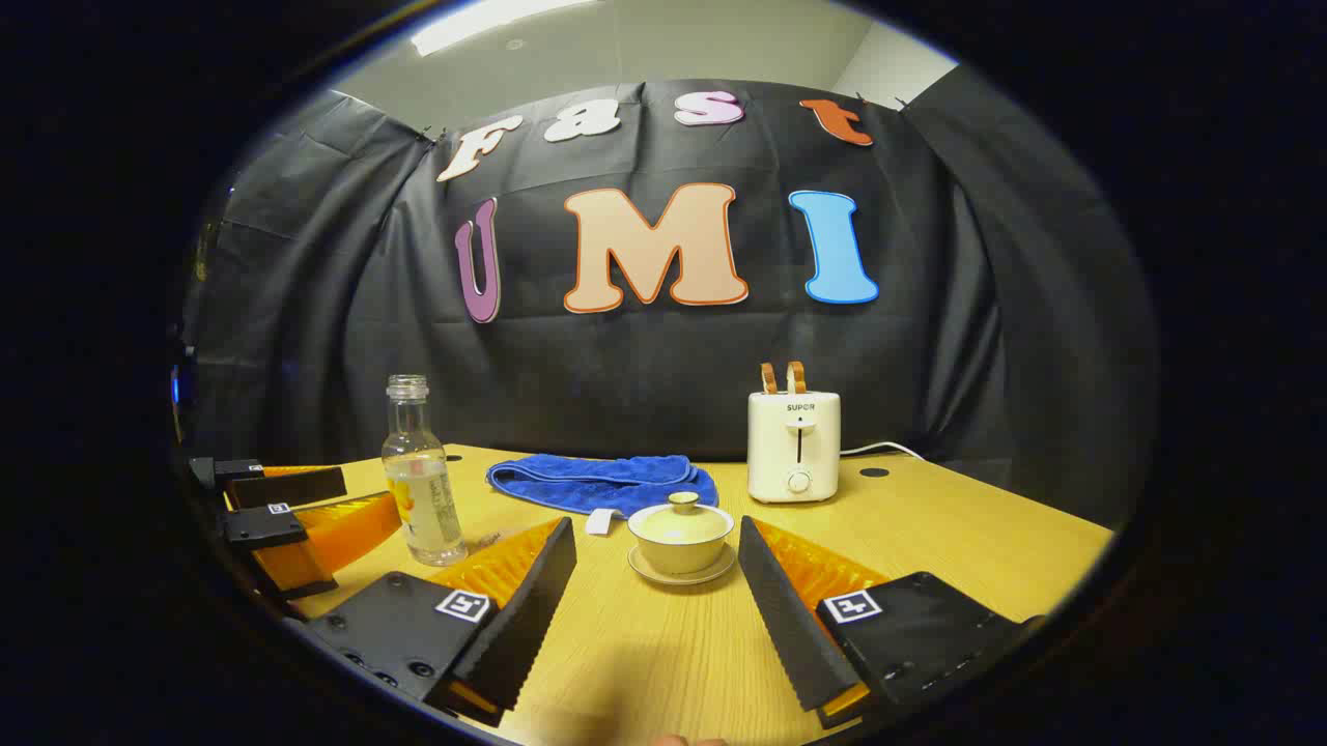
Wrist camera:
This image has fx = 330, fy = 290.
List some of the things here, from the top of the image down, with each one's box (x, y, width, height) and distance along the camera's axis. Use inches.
1. beige letter M: [564, 182, 185, 131], 25.4 in
2. blue letter I: [789, 191, 90, 113], 24.2 in
3. purple letter U: [455, 198, 46, 125], 26.7 in
4. white toaster: [747, 362, 94, 141], 16.6 in
5. clear plastic bottle: [383, 375, 85, 191], 8.5 in
6. blue towel: [486, 454, 231, 63], 19.1 in

